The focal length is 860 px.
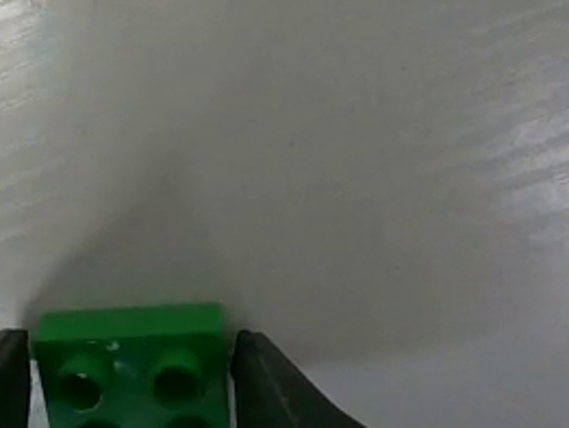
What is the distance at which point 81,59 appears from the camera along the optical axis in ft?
0.417

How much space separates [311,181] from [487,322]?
0.039 meters

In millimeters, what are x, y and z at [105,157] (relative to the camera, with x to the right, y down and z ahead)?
(-28, -9, 133)

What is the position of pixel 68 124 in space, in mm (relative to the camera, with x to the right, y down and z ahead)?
(-34, -14, 131)

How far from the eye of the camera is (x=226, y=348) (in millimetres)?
146

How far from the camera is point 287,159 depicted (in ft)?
0.443

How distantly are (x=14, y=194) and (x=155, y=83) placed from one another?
0.030 m

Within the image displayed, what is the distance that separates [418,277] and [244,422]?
0.038 meters

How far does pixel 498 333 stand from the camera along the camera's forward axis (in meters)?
0.149

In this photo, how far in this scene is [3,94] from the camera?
5.05 inches

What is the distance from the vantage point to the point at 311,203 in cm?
13.8

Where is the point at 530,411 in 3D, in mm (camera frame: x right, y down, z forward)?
(43, 35, 156)

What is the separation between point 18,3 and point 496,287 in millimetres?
88

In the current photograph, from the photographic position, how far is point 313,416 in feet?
0.342

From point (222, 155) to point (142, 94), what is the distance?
0.62 inches

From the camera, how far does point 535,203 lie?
140mm

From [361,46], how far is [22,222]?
6.0cm

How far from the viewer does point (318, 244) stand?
0.462 feet
